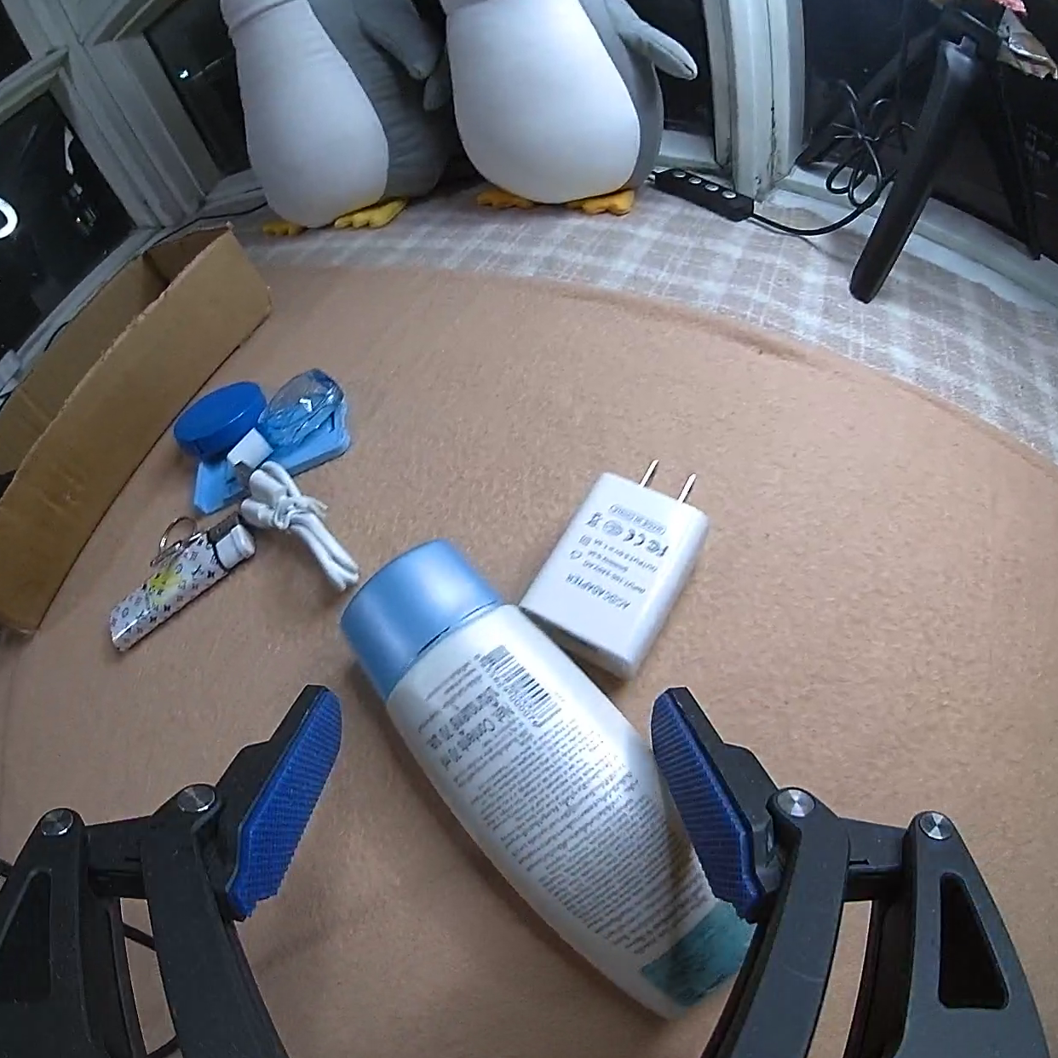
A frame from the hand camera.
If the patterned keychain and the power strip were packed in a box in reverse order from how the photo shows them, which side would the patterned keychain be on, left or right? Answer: right
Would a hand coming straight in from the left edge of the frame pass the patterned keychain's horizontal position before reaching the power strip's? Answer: yes
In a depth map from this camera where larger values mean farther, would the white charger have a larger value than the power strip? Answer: no
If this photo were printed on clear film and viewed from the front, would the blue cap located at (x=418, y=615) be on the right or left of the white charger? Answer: left
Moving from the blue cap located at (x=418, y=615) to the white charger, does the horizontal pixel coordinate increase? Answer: yes
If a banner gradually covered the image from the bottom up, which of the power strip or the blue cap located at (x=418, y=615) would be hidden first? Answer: the blue cap
